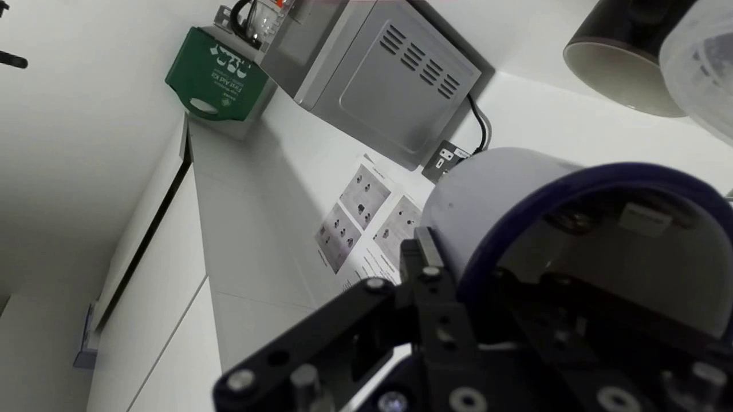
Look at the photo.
Depth of the surface at (298,193) from the viewer?
1. 652 millimetres 2. 394 millimetres 3. 1786 millimetres 4. 1079 millimetres
4
The pale mug at (601,245) vs the surface at (513,187): is the first one nearer the camera?
1. No 2. Yes
1
From the camera, how far is the surface at (253,217)?
1. 1019 millimetres 2. 540 millimetres
1
What's the depth of the surface at (516,170) in this frame?
1. 293 millimetres 2. 140 millimetres
2
Find the distance between the pale mug at (601,245) and the surface at (460,254).
1. 55 millimetres 2. 81 millimetres 3. 37 millimetres
2
Depth of the surface at (689,243) from the viewer?
1. 278 millimetres 2. 72 millimetres 3. 37 millimetres 4. 142 millimetres
4
